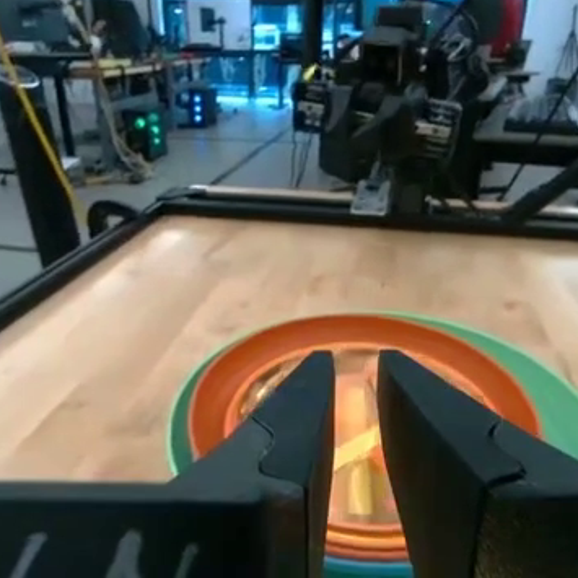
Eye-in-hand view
If the end effector travels 10 centimetres straight along where it's pointed, does it stop short of the green plate at (573, 430)?
yep
How far in front of the tool tip does the orange plate at (253, 365) sit along the approach axis, ignoring sideways offset (cm)?
21.5 centimetres
how much to nudge the hand left or right for the green plate at (573, 430)
Use cm.
right by 14.9 centimetres
which way to nudge the arm for the orange plate at (253, 365), left or right
left
For alignment with the green plate at (573, 430), how much vertical motion in the tool frame does the gripper need (cm)?
down by 13.0 centimetres
